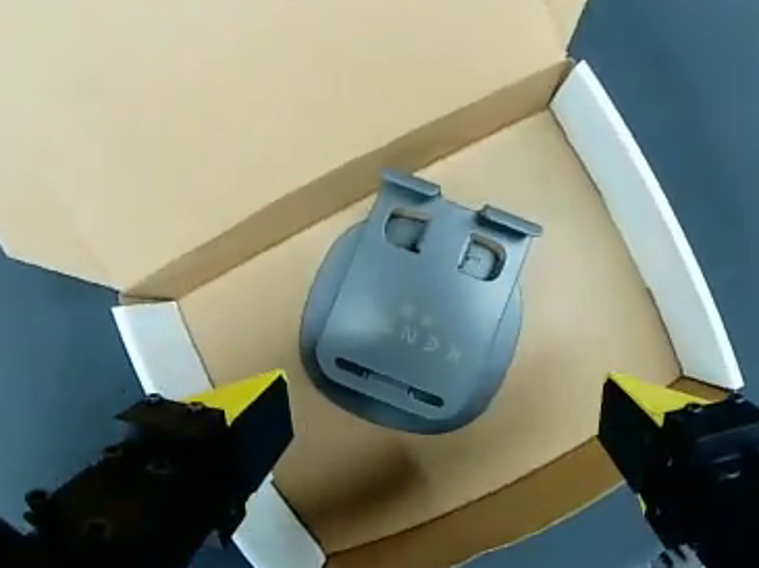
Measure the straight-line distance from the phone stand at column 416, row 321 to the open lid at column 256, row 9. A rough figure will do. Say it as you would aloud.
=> one hundred twelve millimetres
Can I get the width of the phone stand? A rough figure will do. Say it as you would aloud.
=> eighty-two millimetres
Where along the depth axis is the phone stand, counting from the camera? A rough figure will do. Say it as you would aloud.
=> one hundred forty-four millimetres
